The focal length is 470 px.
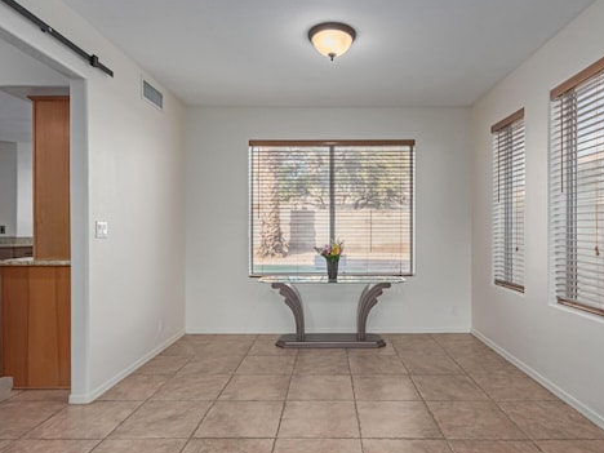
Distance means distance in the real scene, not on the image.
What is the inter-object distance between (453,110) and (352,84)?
150cm

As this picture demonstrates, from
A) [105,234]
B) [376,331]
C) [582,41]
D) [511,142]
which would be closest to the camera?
[582,41]

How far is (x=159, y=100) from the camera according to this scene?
471 centimetres

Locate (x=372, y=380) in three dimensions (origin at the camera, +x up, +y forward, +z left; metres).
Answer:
(-1.24, 3.79, -0.57)

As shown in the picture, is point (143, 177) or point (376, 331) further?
point (376, 331)

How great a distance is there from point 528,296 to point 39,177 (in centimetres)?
409

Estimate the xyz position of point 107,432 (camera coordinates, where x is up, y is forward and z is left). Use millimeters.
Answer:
(-1237, 2896, 1156)

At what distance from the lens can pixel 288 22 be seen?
10.9 feet

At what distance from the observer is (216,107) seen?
5.60m

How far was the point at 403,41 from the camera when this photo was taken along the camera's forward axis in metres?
3.60

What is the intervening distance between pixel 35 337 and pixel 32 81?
196 centimetres

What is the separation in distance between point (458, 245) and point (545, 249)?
6.30ft

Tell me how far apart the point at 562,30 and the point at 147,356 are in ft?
14.3

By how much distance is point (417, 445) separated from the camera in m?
2.60

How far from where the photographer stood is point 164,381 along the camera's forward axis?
153 inches

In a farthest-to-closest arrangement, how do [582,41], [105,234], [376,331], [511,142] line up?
[376,331] → [511,142] → [105,234] → [582,41]

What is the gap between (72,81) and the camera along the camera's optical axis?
134 inches

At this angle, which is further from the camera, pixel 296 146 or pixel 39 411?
pixel 296 146

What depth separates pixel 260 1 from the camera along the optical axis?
3.02 meters

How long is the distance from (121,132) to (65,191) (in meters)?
0.66

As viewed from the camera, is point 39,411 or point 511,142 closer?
point 39,411

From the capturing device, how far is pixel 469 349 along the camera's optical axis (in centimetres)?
471

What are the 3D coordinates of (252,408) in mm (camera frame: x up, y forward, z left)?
(-1233, 3219, 331)
